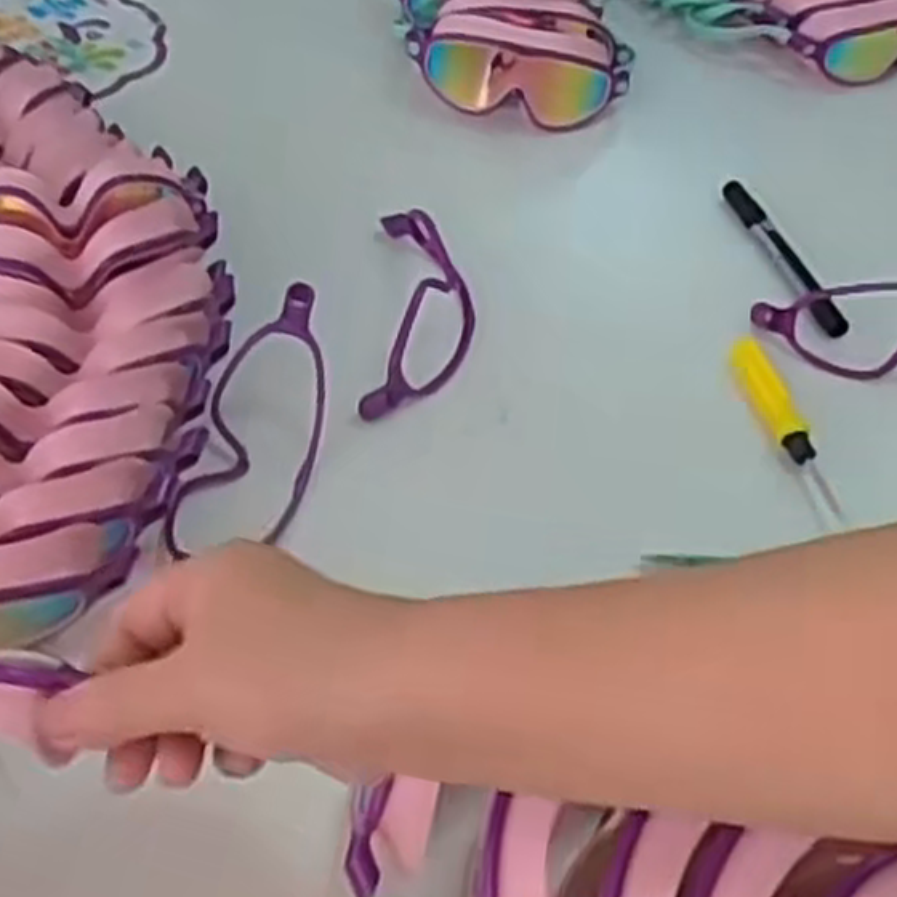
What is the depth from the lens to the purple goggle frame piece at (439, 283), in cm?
69.2
